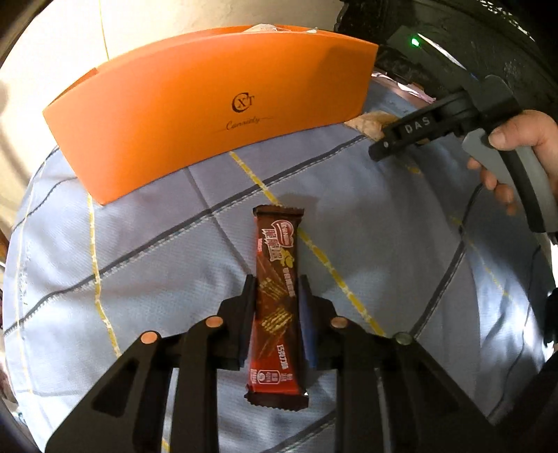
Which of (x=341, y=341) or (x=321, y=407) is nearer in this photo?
(x=341, y=341)

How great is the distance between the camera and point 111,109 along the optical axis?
101 millimetres

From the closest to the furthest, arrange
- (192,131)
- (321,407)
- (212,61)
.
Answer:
1. (321,407)
2. (212,61)
3. (192,131)

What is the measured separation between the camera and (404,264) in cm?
14.0

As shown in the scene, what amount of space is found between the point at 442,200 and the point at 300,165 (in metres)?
0.159

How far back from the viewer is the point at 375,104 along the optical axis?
0.297 m

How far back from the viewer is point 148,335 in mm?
64

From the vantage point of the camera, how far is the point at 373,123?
209 mm

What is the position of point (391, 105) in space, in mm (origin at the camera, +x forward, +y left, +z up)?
(310, -215, 234)

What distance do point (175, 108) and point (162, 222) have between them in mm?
90

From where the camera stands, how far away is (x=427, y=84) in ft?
0.892

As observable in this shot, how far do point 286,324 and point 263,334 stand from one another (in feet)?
0.041

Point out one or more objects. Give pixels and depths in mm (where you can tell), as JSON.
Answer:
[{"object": "orange box", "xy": [209, 104], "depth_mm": 146}, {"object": "tan packet", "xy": [366, 124], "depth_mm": 218}, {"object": "white wrapper", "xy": [268, 27]}, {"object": "blue checked cloth", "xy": [157, 251], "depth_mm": 138}]

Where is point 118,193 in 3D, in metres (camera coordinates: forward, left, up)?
(0.159, 0.147, 0.034)

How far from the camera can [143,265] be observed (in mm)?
131

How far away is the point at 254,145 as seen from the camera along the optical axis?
20.4 centimetres

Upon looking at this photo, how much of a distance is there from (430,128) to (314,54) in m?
0.120

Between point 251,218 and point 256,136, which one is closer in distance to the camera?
point 251,218
